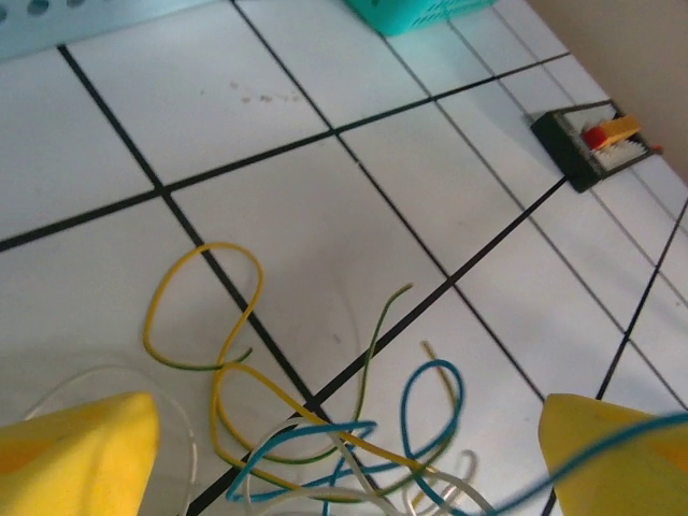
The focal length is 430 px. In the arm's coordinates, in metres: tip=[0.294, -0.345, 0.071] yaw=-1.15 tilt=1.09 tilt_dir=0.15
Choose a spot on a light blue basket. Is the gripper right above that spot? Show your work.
Light blue basket: pixel (34, 26)
Going straight down, the gripper lands at: (261, 451)
Offset right in the image ≈ -0.107 m
Offset up in the image ≈ 0.132 m
Image right, in the arm's axes = (cos(yaw), sin(yaw)) = (cos(-1.15), sin(-1.15)) = (0.408, -0.913)
Image up, in the arm's axes = (-sin(yaw), cos(yaw)) = (0.913, 0.408)
Move = offset right × image right + offset up × image up = -0.107 × (0.408, -0.913) + 0.132 × (0.913, 0.408) = (0.077, 0.152) m
Target = tip + move = (0.294, -0.345) + (0.077, 0.152) = (0.371, -0.193) m
Distance to move = √(0.077² + 0.152²) = 0.170 m
Lined up (within 0.02 m)? 0.170 ≥ 0.02, so no
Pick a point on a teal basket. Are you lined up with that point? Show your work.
Teal basket: pixel (390, 16)
Going straight down, the gripper lands at: (261, 451)
Offset right in the image ≈ 0.050 m
Offset up in the image ≈ 0.263 m
Image right, in the arm's axes = (cos(yaw), sin(yaw)) = (cos(-1.15), sin(-1.15)) = (0.408, -0.913)
Image up, in the arm's axes = (-sin(yaw), cos(yaw)) = (0.913, 0.408)
Move = offset right × image right + offset up × image up = 0.050 × (0.408, -0.913) + 0.263 × (0.913, 0.408) = (0.261, 0.062) m
Target = tip + move = (0.294, -0.345) + (0.261, 0.062) = (0.555, -0.283) m
Distance to move = √(0.261² + 0.062²) = 0.268 m
Lined up (within 0.02 m)? 0.268 ≥ 0.02, so no
